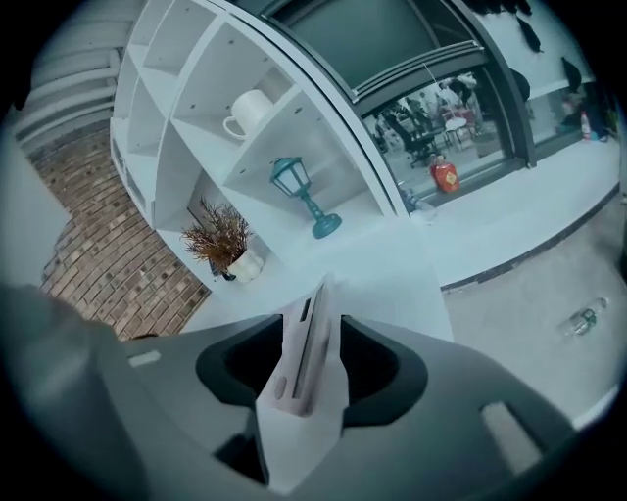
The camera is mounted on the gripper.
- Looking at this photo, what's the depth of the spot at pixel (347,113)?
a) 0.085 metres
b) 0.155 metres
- b
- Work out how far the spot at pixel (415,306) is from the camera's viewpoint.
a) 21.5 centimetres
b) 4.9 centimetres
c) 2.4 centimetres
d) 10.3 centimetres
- d
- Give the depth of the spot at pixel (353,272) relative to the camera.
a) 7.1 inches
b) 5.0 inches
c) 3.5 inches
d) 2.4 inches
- a
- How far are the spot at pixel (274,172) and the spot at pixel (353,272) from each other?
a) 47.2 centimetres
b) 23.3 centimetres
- b
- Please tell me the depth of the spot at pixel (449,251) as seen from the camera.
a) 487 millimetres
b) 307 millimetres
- a
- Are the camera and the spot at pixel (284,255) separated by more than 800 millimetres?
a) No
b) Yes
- a
